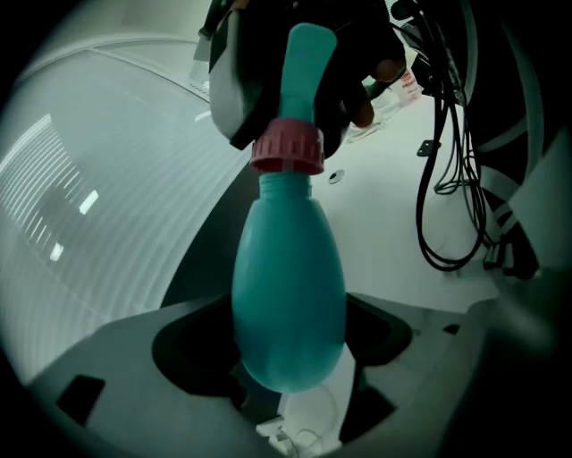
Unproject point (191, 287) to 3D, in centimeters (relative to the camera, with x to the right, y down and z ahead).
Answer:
(-12.9, 8.1, 15.5)

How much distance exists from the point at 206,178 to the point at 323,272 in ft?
1.11

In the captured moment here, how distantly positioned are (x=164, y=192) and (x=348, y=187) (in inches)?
18.03

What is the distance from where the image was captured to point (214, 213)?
0.22 m

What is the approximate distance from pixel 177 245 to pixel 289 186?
9.58 inches

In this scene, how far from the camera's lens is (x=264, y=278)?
0.199 ft

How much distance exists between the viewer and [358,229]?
0.28 meters

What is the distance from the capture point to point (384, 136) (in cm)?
33.9

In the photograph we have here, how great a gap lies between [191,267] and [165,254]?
7.6 cm

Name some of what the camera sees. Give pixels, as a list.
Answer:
- pink collar (287, 148)

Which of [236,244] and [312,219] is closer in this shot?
[312,219]

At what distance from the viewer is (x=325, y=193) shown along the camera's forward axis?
0.44 meters

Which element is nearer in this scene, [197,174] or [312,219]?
[312,219]

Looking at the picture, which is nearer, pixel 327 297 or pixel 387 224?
pixel 327 297

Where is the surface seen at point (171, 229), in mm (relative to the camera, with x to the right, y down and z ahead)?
(-210, 1, 203)

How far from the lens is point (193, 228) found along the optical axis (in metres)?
0.23

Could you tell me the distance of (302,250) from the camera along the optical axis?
63 mm

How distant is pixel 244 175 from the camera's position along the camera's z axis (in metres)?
0.29
